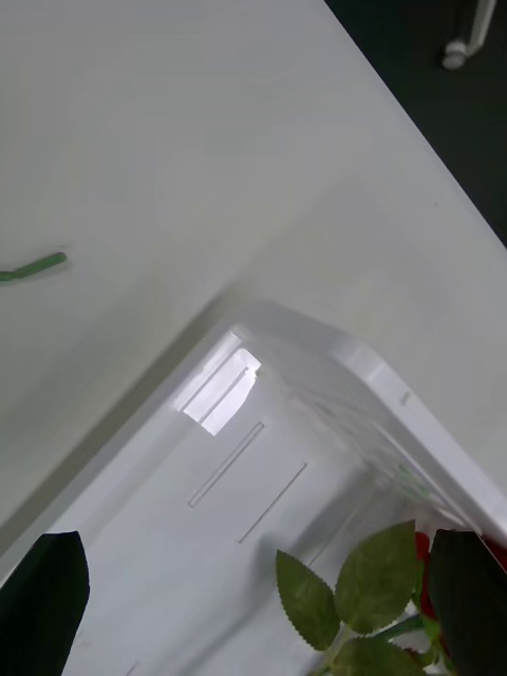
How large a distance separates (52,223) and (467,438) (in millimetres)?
360

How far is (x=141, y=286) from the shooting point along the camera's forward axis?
0.868 feet

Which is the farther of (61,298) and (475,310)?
(475,310)

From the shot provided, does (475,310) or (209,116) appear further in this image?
(475,310)

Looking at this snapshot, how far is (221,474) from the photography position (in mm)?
284

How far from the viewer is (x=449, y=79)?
0.311m

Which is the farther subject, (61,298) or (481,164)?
(481,164)

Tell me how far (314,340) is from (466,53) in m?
0.272

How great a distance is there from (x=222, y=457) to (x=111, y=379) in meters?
0.091

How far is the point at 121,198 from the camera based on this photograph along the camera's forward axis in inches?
10.06

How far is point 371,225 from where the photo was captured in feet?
1.007

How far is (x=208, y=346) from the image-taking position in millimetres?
250

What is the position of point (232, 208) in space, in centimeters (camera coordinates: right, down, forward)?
(-1.0, -8.7, 27.6)

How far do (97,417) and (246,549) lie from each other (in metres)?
0.143

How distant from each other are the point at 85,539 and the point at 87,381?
0.333 feet

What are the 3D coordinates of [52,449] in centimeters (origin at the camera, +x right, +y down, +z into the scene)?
(-12.3, 6.9, 25.9)

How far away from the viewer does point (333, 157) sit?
293mm

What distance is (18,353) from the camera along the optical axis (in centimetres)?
24.8

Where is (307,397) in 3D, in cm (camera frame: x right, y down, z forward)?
(4.1, 4.0, 28.2)

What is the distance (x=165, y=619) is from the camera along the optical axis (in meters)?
0.285

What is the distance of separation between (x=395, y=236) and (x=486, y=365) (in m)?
0.143
